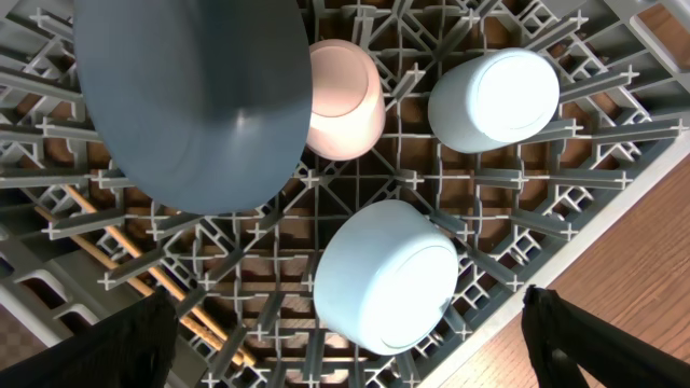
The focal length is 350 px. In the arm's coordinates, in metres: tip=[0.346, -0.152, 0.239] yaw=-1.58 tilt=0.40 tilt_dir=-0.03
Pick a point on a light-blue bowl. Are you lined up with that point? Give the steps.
Light-blue bowl: pixel (385, 277)
Spot straight below the gripper: (341, 235)
Offset right in the image: about 0.028 m
Offset up in the image: about -0.023 m
Image right, in the arm's axes = (cos(yaw), sin(yaw)) = (cos(-1.58), sin(-1.58)) = (-0.009, -1.000)
Image up, in the arm's axes = (-sin(yaw), cos(yaw)) = (1.000, -0.009)
Move = offset right * image right + offset up * image up = 0.028 * (-0.009, -1.000) + (-0.023) * (1.000, -0.009) = (-0.023, -0.028) m
New position = tip + move = (0.346, -0.152) + (-0.023, -0.028) = (0.323, -0.180) m
Length of the move = sqrt((-0.023)^2 + (-0.028)^2) = 0.036 m
Lined up (within 0.02 m)? 0.036 >= 0.02, so no
